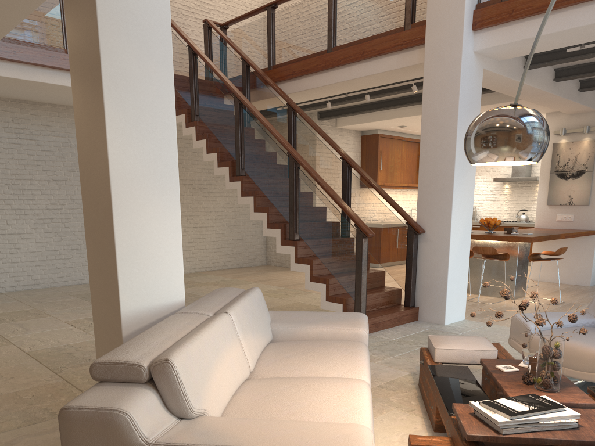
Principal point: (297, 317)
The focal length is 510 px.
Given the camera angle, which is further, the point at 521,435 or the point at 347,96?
the point at 347,96

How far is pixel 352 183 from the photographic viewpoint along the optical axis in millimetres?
6272

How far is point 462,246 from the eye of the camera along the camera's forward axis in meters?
5.67

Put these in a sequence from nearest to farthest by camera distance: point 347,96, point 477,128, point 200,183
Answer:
point 477,128 < point 347,96 < point 200,183

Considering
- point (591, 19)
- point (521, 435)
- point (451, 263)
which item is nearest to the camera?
point (521, 435)

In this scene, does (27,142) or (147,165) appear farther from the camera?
(27,142)

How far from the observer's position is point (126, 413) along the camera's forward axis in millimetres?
1759

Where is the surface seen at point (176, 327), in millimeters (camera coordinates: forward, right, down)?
(2507, -600, 49)

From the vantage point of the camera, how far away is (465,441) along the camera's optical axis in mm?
2255

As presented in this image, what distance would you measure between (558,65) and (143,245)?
6.06 metres

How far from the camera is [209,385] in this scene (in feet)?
7.28

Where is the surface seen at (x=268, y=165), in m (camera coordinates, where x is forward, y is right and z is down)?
(6.03, -0.35, -1.81)

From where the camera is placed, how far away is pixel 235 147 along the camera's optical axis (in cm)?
637

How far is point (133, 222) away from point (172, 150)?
52 centimetres

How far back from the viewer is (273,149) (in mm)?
5923

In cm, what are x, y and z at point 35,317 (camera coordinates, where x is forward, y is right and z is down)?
(612, -317, 0)

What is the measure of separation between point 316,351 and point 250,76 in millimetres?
5657

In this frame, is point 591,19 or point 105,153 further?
point 591,19

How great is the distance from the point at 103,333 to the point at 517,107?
2.67 m

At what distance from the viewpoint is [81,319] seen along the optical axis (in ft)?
19.8

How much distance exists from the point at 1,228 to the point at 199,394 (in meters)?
7.12

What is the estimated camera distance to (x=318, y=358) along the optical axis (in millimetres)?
3045

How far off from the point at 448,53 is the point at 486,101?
300 centimetres
